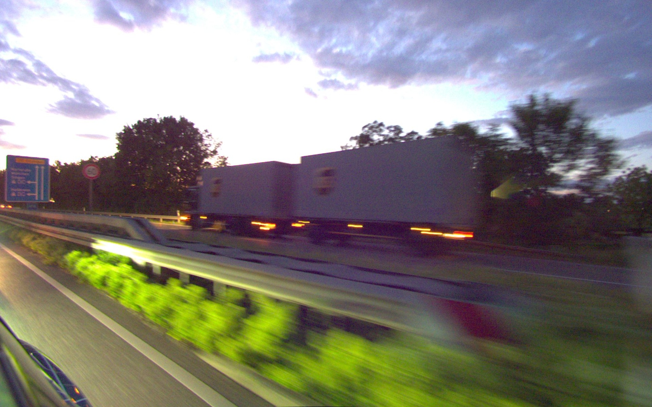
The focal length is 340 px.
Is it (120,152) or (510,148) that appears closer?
(510,148)

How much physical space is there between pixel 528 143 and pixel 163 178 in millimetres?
32951

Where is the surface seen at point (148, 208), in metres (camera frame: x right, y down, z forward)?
(-21.46, 0.74, 42.06)

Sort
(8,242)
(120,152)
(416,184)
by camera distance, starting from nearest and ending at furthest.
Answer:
(416,184) → (8,242) → (120,152)

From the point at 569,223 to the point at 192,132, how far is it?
37.0m

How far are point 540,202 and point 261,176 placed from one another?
524 inches

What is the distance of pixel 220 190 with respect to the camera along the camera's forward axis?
792 inches

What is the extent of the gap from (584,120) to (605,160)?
2.02 metres

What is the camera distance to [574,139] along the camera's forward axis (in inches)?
529

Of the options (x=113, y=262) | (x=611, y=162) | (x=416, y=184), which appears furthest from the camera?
(x=611, y=162)

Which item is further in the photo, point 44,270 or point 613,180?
point 613,180

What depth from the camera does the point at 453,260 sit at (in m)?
10.6

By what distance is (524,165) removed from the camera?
15173 millimetres

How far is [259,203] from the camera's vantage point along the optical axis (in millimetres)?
17521

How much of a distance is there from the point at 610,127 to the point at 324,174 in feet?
37.8

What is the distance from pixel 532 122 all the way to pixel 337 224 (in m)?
9.02

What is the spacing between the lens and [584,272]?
8.99 meters

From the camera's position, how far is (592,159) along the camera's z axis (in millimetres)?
14895

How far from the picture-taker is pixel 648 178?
47399 millimetres

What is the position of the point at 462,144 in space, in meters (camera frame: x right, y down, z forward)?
(4.35, -1.73, 10.43)

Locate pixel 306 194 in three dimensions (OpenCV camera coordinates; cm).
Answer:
(-75, -38, 1772)

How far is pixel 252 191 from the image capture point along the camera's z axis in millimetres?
18092

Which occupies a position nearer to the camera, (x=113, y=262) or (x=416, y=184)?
(x=113, y=262)
